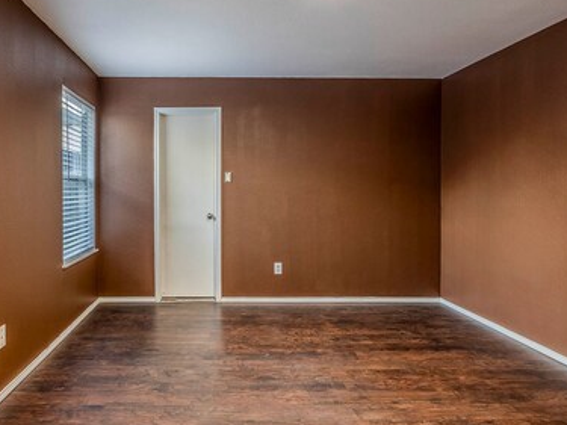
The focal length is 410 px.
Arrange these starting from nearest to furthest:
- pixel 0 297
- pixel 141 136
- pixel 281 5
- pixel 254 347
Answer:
pixel 0 297 → pixel 281 5 → pixel 254 347 → pixel 141 136

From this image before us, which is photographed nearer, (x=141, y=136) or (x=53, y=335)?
(x=53, y=335)

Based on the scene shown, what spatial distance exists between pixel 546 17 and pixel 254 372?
3.02 metres

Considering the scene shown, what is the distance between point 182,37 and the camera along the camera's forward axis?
291 centimetres

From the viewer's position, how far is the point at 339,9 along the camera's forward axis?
103 inches

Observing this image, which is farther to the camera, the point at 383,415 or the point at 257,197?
the point at 257,197

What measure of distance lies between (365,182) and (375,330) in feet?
4.98

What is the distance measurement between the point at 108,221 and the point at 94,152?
714 millimetres

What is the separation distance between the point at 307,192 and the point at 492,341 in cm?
199

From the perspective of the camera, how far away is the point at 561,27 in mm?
3036

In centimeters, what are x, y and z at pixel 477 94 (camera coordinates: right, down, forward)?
(168, -106, 391)

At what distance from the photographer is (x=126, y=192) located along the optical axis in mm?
3956

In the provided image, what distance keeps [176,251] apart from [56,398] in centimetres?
220

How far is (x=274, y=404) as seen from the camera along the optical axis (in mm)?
2267

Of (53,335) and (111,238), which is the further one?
(111,238)

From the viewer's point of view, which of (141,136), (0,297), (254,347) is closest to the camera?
(0,297)

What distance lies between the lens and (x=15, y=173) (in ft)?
7.21

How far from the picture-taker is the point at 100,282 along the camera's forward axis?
396 centimetres

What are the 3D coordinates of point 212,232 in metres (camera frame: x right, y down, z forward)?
(-0.79, 0.21, 4.30)

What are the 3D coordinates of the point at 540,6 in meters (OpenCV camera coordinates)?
(1.57, -1.28, 2.78)

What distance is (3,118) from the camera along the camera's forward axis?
6.70ft

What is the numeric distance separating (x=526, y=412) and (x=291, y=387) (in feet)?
4.04

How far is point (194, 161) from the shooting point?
421 cm
